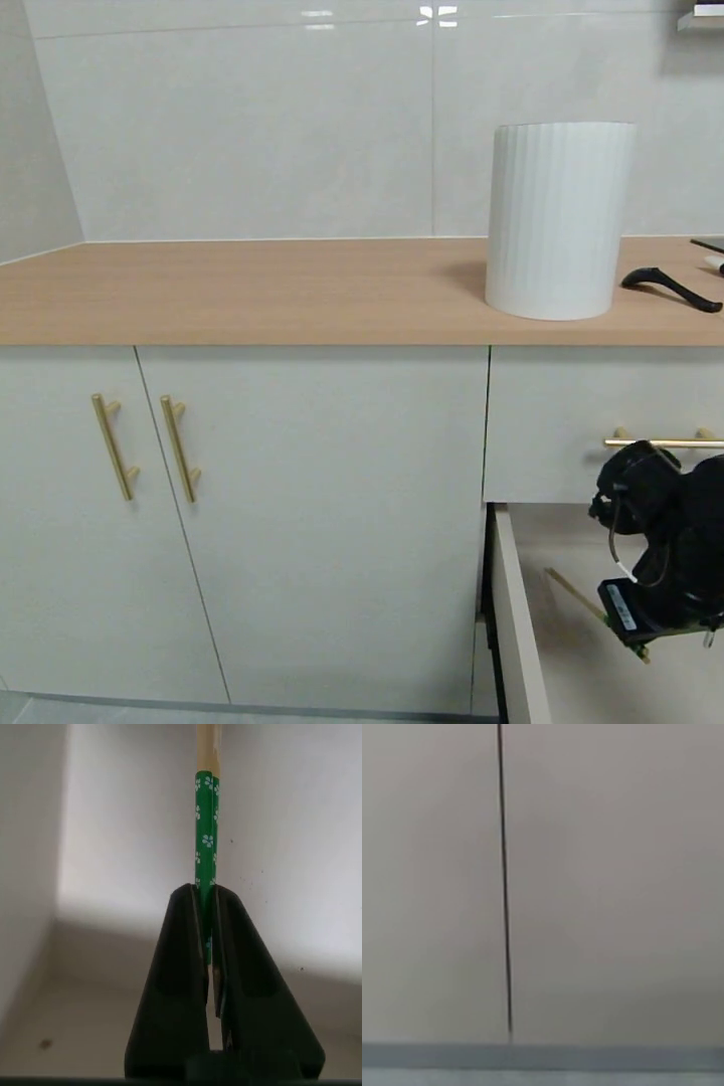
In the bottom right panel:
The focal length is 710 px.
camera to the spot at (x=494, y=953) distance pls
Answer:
Estimated at 28 inches.
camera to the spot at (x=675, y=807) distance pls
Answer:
Estimated at 24 inches.
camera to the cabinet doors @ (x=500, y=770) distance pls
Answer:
Estimated at 23 inches.
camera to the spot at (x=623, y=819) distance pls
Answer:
Estimated at 24 inches.
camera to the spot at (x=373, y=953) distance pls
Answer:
Estimated at 28 inches.
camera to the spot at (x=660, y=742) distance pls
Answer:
Estimated at 22 inches.
